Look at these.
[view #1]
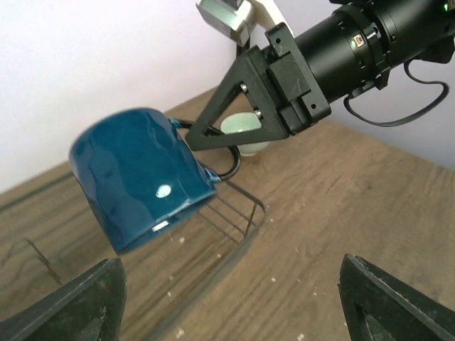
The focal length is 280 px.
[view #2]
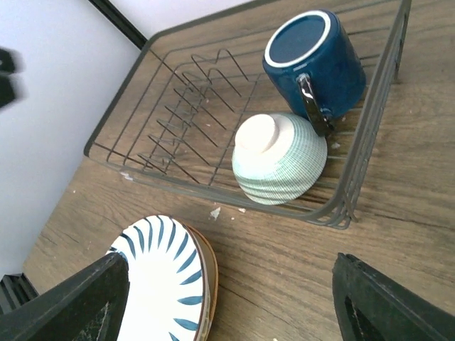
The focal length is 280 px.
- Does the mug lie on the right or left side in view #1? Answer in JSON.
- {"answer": "left"}
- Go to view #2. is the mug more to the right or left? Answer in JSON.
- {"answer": "right"}
